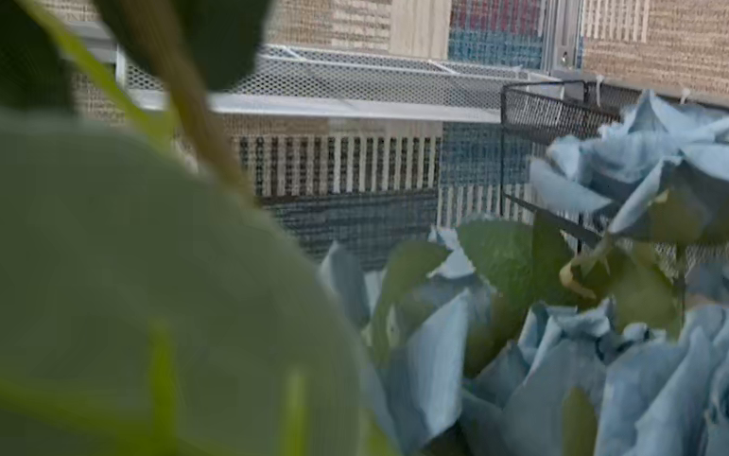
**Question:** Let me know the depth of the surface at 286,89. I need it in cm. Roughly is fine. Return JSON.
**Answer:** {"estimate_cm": 69}

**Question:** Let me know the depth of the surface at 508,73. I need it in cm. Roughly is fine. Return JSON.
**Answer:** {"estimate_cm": 76}

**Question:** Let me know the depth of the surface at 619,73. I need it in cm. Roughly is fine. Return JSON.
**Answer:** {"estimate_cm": 72}

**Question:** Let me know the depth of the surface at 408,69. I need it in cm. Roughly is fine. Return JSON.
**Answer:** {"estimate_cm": 73}

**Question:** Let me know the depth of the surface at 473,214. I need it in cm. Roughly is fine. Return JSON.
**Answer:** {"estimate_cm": 85}

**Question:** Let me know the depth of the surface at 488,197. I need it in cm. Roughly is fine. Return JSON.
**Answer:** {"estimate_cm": 85}

